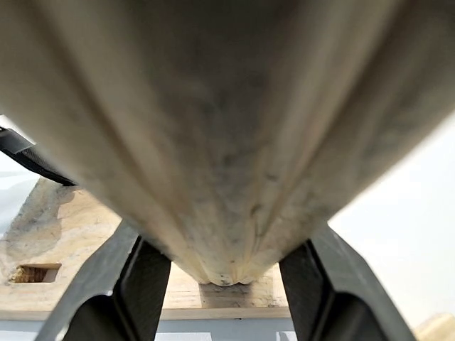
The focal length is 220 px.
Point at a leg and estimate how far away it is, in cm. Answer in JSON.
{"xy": [227, 128], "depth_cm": 4.2}
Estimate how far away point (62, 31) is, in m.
0.033
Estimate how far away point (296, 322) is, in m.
0.069
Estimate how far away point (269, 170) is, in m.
0.049
